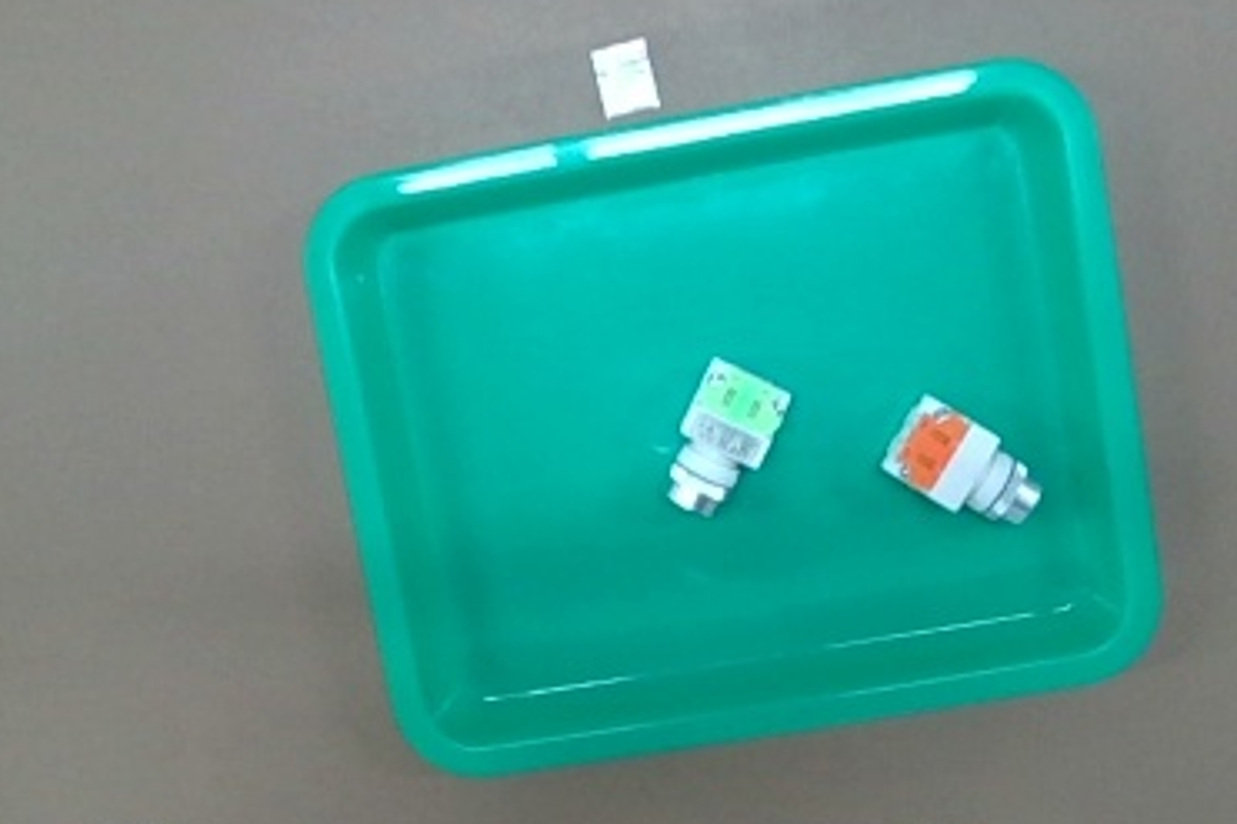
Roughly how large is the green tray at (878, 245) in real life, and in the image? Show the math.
Physical size ≈ 32.9 cm
Edges: (348, 492), (1127, 357)
Apparent size = √((1127 - 348)² + (492 - 357)²) = 791 px
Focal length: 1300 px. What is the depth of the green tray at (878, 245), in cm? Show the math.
Distance = focal length × physical size / apparent size = 1300 × 32.9 / 791 = 54.1 cm
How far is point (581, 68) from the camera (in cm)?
55.8
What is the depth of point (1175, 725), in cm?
57.1
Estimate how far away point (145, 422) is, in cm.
58.3
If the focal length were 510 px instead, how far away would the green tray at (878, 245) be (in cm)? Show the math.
Distance = focal length × physical size / apparent size = 510 × 32.9 / 791 = 21.2 cm
